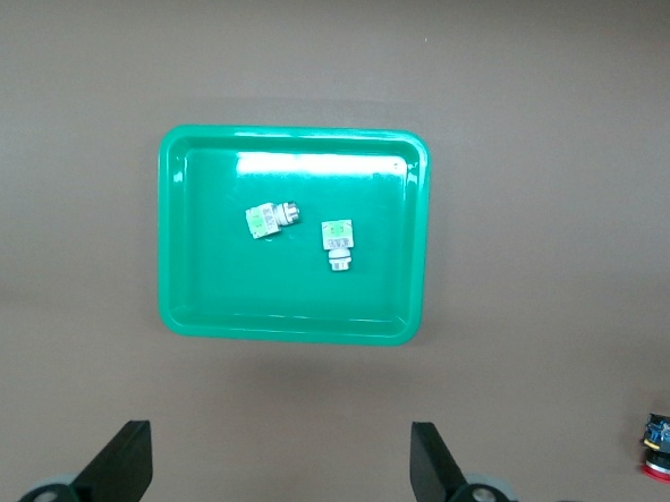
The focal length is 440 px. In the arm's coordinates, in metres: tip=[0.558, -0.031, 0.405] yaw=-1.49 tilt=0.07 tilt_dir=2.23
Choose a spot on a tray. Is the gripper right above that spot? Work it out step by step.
Tray: pixel (215, 295)
Going straight down, the gripper lands at: (322, 272)
Error right in the picture ≈ -0.143 m
Error up in the picture ≈ -0.029 m
Picture right, in the arm's axes = (cos(yaw), sin(yaw)) = (cos(-1.49), sin(-1.49)) = (0.081, -0.997)
Picture up, in the arm's axes = (-sin(yaw), cos(yaw)) = (0.997, 0.081)
Move = error right · picture right + error up · picture up = -0.143 · (0.081, -0.997) + (-0.029) · (0.997, 0.081) = (-0.040, 0.140) m
Goal = tip + move = (0.558, -0.031) + (-0.040, 0.140) = (0.518, 0.109) m
Distance to move = √((-0.040)² + 0.140²) = 0.146 m
Lined up (within 0.02 m)? 0.146 ≥ 0.02, so no
